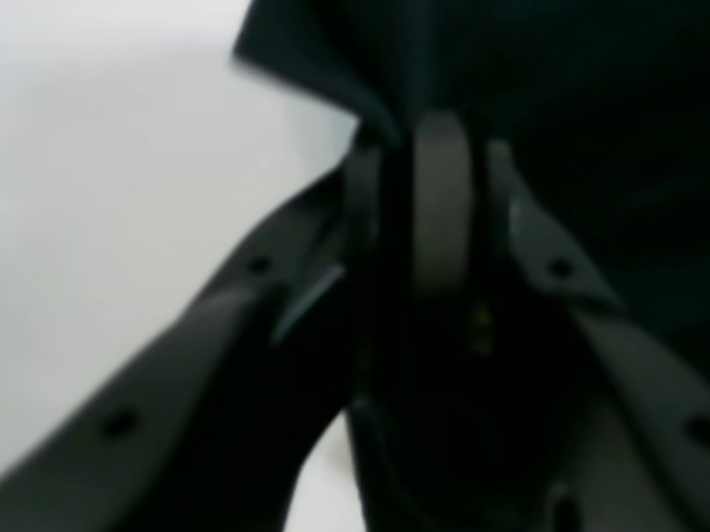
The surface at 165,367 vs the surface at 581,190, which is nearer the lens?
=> The surface at 165,367.
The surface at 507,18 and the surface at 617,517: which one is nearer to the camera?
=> The surface at 617,517.
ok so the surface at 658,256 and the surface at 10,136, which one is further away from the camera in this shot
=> The surface at 10,136.
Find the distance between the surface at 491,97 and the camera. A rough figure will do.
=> Approx. 15 centimeters.
